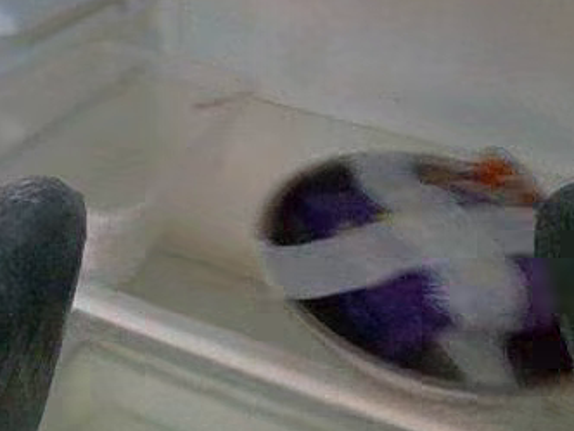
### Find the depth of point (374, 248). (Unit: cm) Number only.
28.9

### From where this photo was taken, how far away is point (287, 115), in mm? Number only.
474

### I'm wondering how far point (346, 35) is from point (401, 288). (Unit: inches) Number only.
8.7

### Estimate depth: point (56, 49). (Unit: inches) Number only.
15.5

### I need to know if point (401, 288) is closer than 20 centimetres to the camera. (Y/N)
N.

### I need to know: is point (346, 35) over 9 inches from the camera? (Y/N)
Y.

